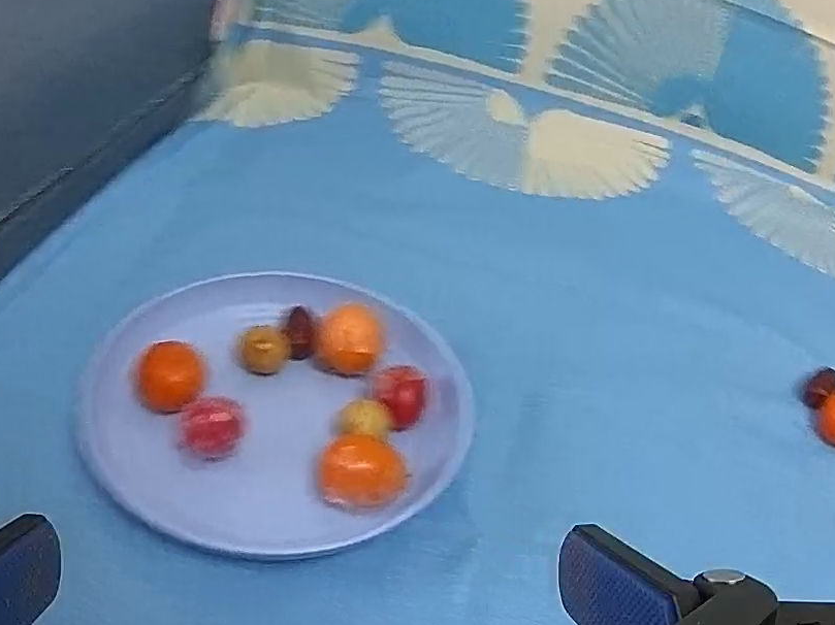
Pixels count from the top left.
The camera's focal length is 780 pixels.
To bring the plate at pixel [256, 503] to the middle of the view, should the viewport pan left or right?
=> left
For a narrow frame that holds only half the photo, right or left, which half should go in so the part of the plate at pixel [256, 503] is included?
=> left
